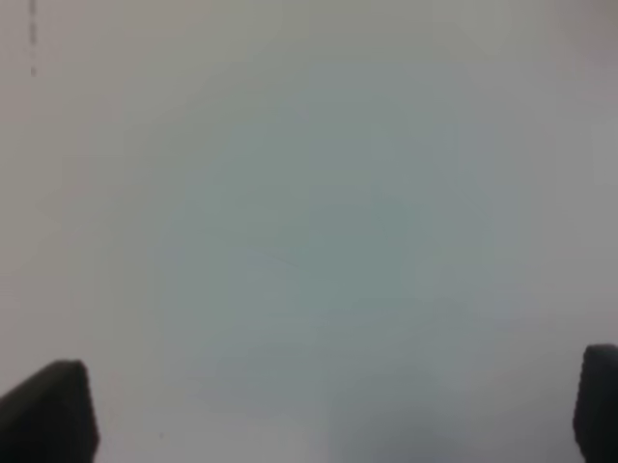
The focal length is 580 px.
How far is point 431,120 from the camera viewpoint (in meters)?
0.41

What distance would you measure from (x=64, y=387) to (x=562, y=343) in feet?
0.97

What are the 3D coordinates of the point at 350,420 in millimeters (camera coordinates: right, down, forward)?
(24, 104, 329)

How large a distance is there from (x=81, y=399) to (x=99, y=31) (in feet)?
1.49

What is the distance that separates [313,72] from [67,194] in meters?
0.20

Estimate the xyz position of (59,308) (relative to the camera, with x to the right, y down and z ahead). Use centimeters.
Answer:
(-16.3, 4.8, 38.7)

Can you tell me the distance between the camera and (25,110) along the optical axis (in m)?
0.47

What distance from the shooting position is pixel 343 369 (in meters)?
0.34

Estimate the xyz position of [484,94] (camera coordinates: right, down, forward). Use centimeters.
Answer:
(12.6, -10.0, 41.5)

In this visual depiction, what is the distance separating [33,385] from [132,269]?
29.5 cm

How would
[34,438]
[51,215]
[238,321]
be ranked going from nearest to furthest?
[34,438]
[238,321]
[51,215]

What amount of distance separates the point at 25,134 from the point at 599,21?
0.44m

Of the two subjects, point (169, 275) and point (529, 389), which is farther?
point (169, 275)

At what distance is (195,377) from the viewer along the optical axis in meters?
0.35

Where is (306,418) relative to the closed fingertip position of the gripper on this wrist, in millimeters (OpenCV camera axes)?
(-5, 74, 213)

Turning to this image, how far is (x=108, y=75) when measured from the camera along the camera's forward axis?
475 millimetres

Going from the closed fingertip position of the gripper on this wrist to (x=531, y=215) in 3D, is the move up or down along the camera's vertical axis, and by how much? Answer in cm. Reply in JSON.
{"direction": "up", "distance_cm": 4.3}

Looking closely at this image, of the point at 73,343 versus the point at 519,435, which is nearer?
the point at 519,435

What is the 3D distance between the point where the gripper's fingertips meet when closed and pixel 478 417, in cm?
23.1

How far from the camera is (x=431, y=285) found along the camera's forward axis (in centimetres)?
35.8

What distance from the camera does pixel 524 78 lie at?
41.6 centimetres

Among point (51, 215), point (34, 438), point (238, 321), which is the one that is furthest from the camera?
point (51, 215)

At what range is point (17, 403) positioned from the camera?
98mm

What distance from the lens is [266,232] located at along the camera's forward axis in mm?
391

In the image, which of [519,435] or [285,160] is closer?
[519,435]

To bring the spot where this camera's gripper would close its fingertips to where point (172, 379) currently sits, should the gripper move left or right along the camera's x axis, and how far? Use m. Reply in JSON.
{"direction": "left", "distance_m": 0.086}

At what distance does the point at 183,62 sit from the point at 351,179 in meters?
0.18
